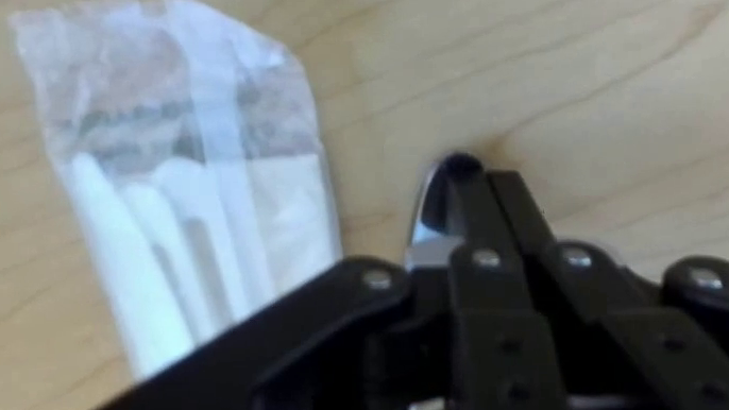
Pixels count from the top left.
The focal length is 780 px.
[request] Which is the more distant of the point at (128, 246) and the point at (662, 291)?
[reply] the point at (128, 246)
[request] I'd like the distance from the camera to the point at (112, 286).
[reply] 18.0 cm
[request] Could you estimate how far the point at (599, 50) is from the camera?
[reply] 16.7 cm
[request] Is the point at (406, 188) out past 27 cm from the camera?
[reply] no
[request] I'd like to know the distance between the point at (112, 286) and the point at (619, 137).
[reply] 12.0 cm
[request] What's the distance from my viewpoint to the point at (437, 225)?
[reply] 18.0 cm
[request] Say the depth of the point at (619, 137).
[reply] 17.7 cm
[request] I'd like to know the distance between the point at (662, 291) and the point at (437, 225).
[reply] 6.4 cm
